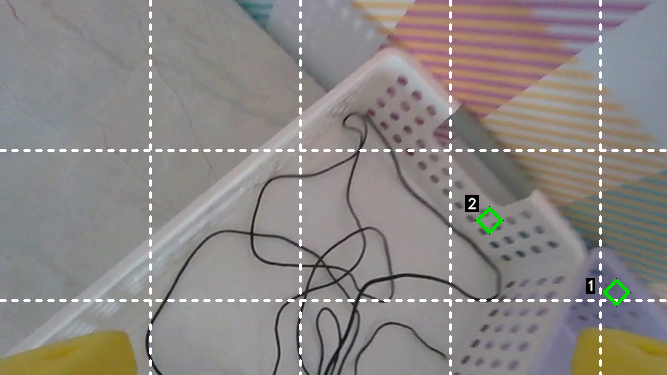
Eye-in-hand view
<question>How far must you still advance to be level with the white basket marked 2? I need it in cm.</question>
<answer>22.9 cm</answer>
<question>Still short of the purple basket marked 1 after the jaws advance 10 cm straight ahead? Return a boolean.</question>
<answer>true</answer>
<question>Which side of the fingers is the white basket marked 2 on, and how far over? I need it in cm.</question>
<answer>right 11.0 cm</answer>
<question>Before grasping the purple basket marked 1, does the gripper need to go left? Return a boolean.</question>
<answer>false</answer>
